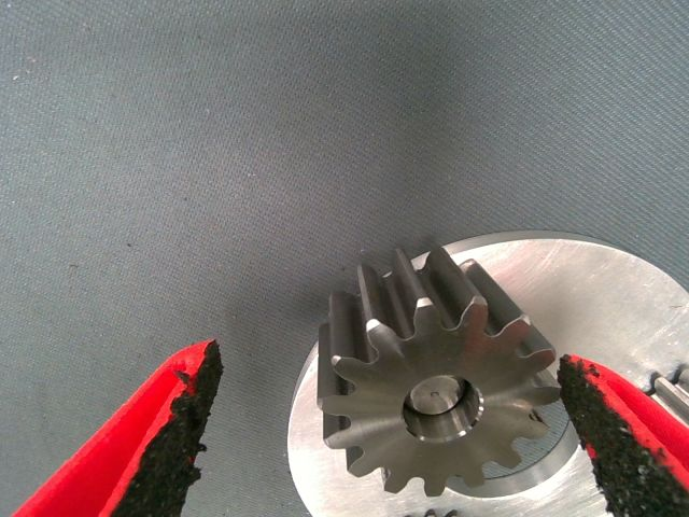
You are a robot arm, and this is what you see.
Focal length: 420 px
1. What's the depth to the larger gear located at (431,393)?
9.0 cm.
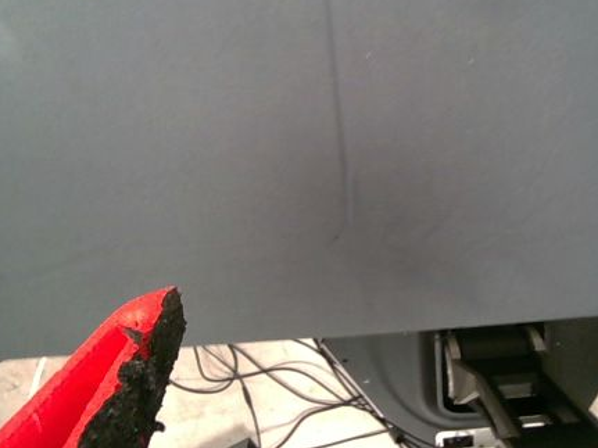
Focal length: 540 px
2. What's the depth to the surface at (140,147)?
31.0 cm.
